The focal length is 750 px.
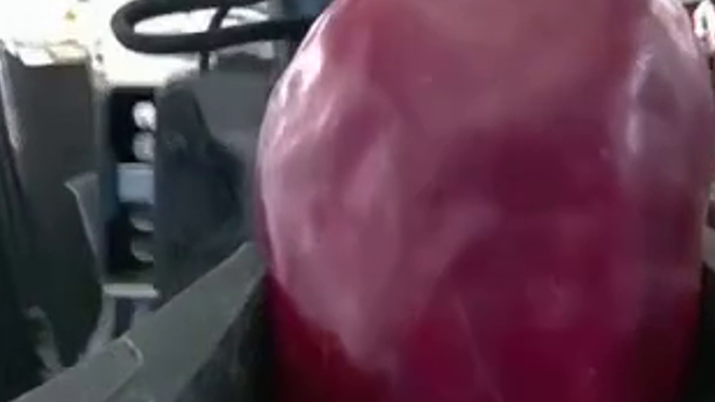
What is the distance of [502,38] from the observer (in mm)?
81

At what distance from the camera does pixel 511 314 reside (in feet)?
0.270

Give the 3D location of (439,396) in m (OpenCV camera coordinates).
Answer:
(0.009, 0.022, 0.085)

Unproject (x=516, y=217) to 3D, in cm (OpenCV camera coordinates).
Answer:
(1.7, 0.2, 8.1)

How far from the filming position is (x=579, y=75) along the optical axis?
80mm

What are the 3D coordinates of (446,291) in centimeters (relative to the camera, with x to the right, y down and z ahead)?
(1.0, 1.0, 8.3)

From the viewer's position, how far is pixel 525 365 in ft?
0.272

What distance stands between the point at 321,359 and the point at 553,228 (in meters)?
0.031

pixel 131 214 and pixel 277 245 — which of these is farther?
pixel 131 214

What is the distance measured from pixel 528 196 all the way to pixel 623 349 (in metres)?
0.020

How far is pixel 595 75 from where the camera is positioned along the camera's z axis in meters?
0.080

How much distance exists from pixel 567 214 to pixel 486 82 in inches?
0.66

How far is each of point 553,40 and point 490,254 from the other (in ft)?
0.079

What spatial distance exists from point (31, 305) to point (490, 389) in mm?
693

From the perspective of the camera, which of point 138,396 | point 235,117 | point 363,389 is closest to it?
point 138,396

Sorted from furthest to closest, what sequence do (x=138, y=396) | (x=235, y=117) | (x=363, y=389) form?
(x=235, y=117), (x=363, y=389), (x=138, y=396)

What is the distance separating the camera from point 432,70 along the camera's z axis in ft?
0.268

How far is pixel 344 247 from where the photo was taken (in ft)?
0.282

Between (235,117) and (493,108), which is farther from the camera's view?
(235,117)

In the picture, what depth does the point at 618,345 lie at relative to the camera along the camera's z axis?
83mm

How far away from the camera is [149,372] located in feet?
0.228
